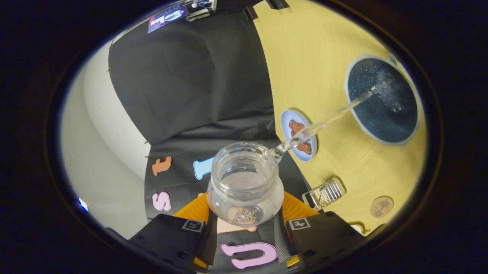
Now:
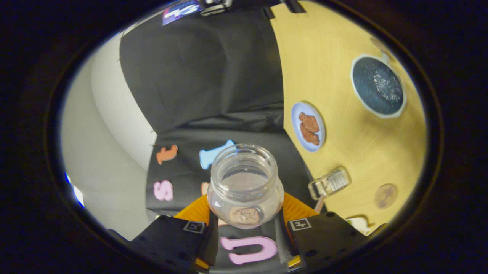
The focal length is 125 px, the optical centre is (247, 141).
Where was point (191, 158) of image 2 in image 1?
[186, 169]
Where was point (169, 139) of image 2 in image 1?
[162, 150]
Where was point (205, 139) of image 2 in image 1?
[198, 149]
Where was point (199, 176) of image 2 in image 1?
[194, 186]
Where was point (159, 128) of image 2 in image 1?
[152, 139]
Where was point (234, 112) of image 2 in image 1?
[225, 119]
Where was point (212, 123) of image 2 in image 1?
[204, 132]
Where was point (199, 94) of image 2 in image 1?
[189, 104]
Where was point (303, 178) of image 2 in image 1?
[297, 187]
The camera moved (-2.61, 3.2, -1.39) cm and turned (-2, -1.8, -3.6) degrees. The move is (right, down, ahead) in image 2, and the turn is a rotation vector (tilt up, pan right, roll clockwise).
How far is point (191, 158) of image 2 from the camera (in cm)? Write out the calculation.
Match in image 1: (186, 169)
Lens distortion: too large to triangulate
Estimated depth ≈ 89.2 cm
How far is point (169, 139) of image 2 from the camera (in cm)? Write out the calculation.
Match in image 1: (162, 150)
Lens distortion: too large to triangulate
Estimated depth ≈ 116.6 cm
